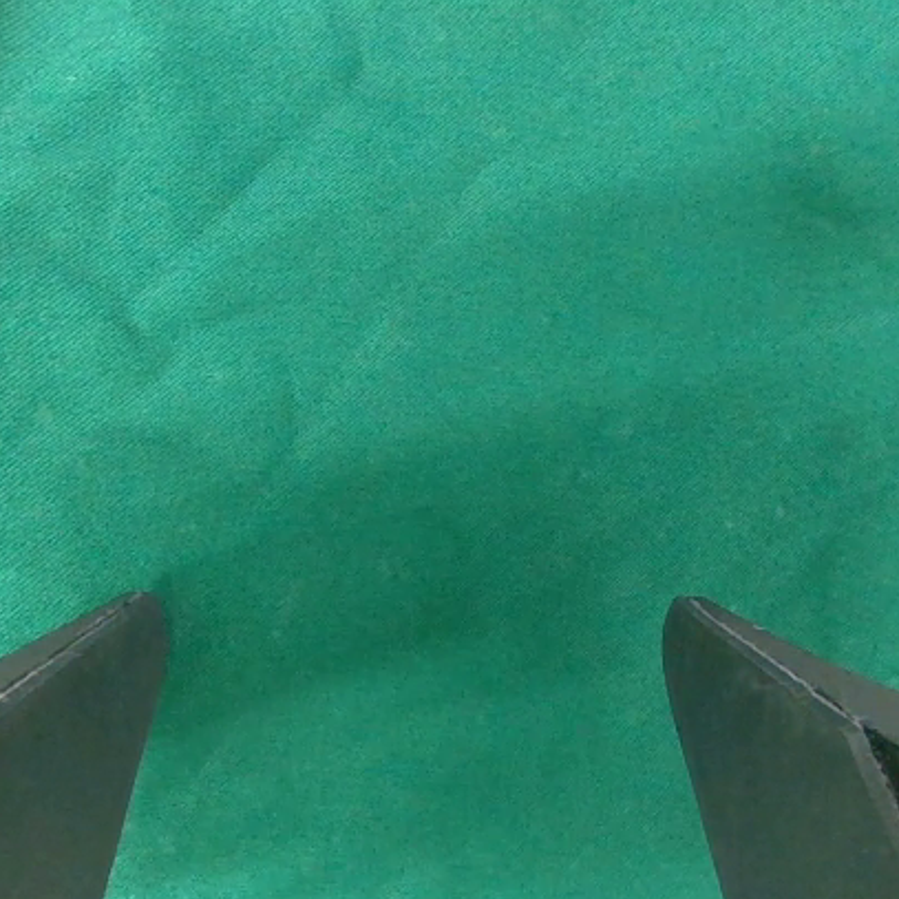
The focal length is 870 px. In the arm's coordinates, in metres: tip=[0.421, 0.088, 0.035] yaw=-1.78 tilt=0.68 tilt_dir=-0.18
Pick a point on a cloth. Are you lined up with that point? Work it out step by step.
Cloth: at (429, 319)
Going straight down, the gripper lands at: (401, 561)
Error right in the picture ≈ 0.005 m
Error up in the picture ≈ 0.047 m
Picture right, in the arm's axes = (cos(yaw), sin(yaw)) = (cos(-1.78), sin(-1.78)) = (-0.208, -0.978)
Picture up, in the arm's axes = (-sin(yaw), cos(yaw)) = (0.978, -0.208)
Move = error right × picture right + error up × picture up = 0.005 × (-0.208, -0.978) + 0.047 × (0.978, -0.208) = (0.045, -0.015) m
New position = tip + move = (0.421, 0.088) + (0.045, -0.015) = (0.466, 0.073) m
Distance to move = √(0.045² + (-0.015)²) = 0.047 m
Lined up (within 0.02 m)? 0.047 ≥ 0.02, so no
